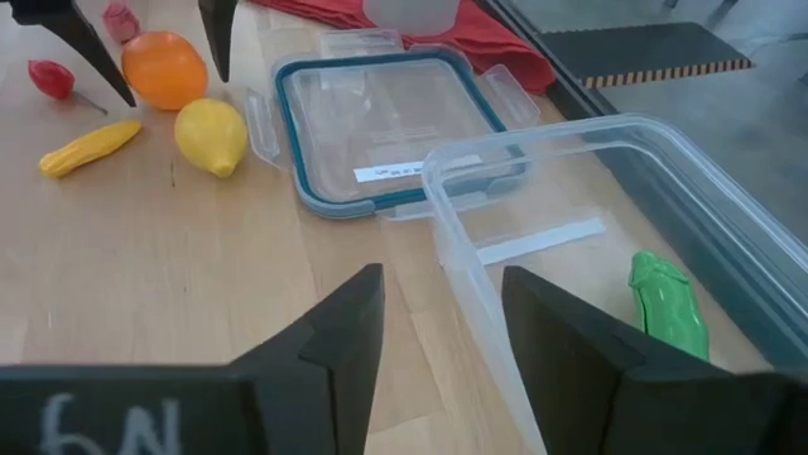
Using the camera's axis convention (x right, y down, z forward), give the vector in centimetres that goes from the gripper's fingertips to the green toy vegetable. [12.9, 2.9, 10.4]
